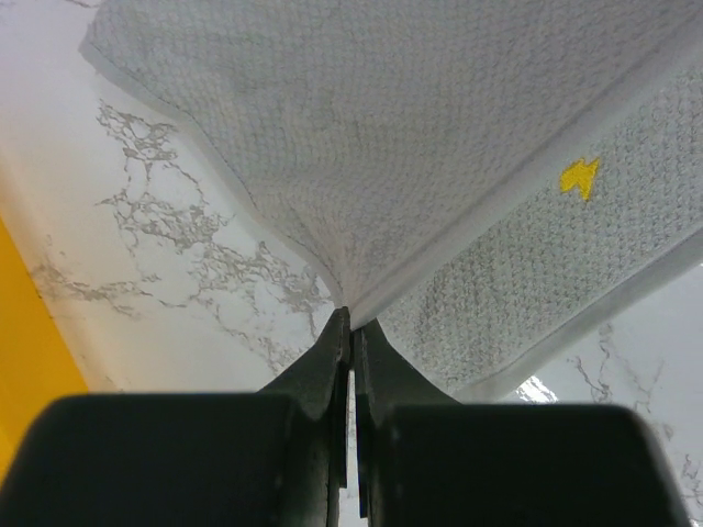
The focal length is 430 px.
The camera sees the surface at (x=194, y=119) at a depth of 21.4 centimeters.
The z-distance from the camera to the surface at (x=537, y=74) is 15.8 centimeters.
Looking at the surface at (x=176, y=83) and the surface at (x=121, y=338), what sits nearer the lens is the surface at (x=176, y=83).
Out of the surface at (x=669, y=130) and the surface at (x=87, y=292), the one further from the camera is the surface at (x=87, y=292).
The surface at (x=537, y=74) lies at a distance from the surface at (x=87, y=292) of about 26.3 centimeters.
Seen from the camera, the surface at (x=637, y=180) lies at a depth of 17.6 centimeters.
